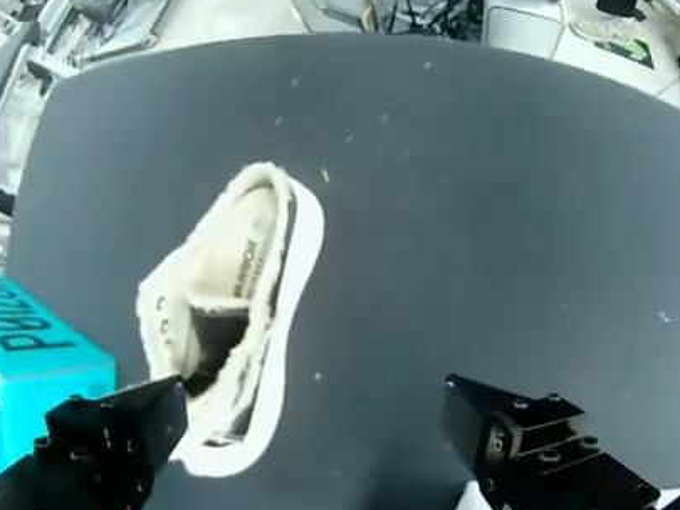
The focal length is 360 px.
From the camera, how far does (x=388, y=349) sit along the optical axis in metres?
0.264

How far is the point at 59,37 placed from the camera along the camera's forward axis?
1.774 m

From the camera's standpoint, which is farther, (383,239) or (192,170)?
(192,170)

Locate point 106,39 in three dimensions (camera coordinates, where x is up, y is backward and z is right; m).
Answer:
(1.265, -1.433, -1.313)

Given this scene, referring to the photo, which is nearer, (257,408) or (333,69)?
(257,408)

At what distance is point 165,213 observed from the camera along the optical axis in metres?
0.333

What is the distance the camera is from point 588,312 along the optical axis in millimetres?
225

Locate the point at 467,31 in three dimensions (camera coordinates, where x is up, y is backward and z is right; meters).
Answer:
(0.688, -0.887, 0.407)

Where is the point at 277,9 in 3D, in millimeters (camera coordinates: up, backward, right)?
(1033, -1211, -238)

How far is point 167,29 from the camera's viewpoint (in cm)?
138.4

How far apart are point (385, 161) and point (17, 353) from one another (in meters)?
0.405

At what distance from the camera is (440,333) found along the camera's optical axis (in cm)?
25.5

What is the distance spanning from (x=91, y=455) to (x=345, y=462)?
0.258 m

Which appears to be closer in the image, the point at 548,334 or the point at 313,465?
the point at 548,334

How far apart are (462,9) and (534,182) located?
91.6 centimetres

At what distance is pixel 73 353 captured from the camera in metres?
0.303

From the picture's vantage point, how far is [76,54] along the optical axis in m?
1.566

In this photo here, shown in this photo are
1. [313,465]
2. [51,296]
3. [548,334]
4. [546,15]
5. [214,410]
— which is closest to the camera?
[214,410]

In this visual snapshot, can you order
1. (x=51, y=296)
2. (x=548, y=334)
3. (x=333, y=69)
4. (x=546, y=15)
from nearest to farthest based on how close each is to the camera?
(x=548, y=334) < (x=333, y=69) < (x=51, y=296) < (x=546, y=15)

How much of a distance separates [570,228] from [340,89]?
22.8 centimetres

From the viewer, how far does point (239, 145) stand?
316mm

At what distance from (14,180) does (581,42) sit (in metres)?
3.250

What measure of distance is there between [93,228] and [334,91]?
0.333 metres
